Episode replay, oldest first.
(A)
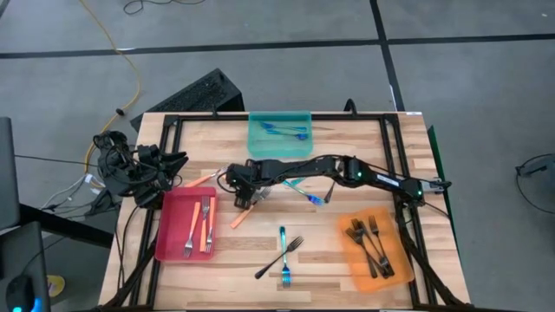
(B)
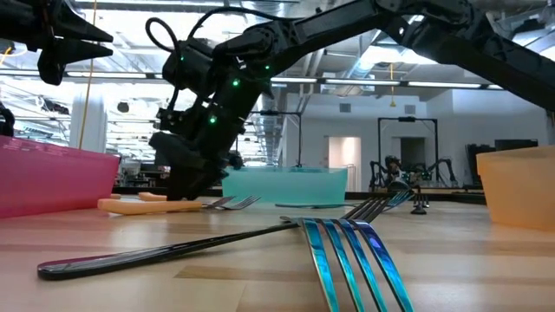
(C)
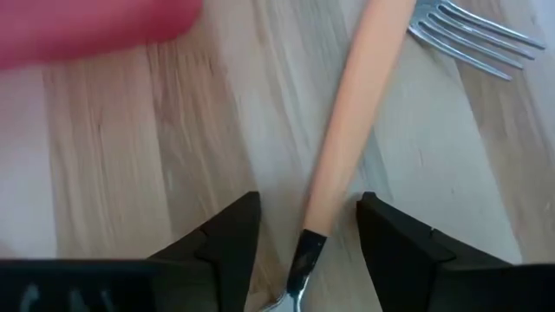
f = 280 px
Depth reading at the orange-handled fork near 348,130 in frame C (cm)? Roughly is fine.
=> Around 10cm
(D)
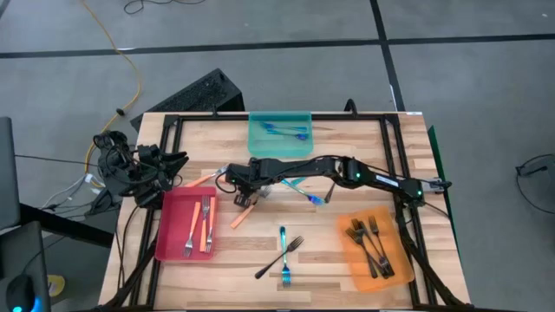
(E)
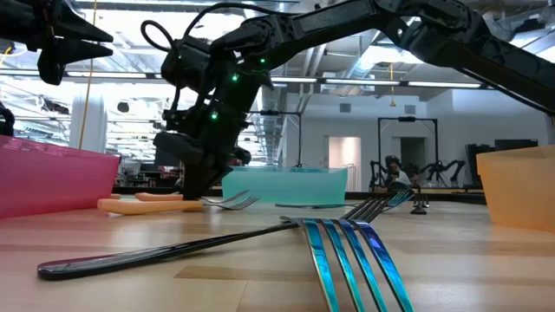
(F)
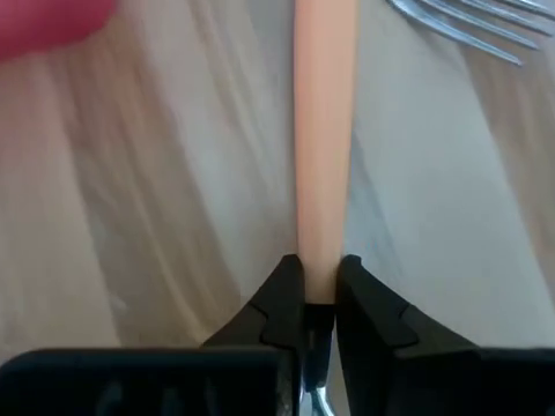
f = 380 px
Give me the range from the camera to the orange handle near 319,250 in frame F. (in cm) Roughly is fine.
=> Around 9cm
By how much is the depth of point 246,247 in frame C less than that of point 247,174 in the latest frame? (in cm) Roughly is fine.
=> 4cm
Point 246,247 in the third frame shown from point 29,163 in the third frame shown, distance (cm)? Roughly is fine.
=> Around 9cm
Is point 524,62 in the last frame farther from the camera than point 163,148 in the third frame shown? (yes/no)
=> Yes
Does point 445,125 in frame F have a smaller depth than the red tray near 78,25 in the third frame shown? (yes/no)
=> No
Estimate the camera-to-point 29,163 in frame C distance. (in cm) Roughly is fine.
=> Around 10cm
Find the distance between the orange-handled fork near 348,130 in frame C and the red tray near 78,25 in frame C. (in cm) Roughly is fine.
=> Around 11cm
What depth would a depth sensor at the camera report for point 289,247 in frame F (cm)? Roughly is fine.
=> Around 12cm
